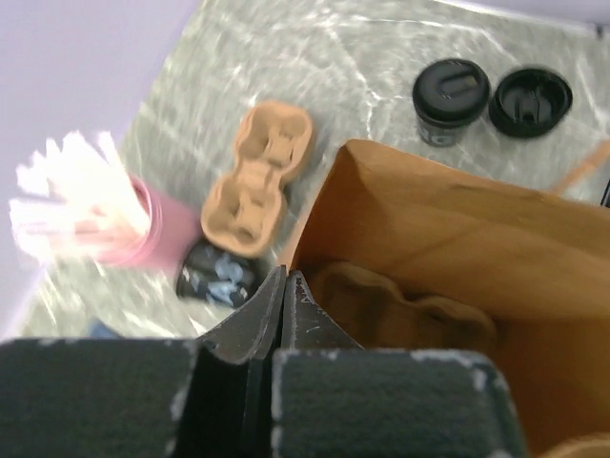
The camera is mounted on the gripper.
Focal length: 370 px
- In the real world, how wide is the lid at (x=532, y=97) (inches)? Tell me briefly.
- 3.3 in or so.
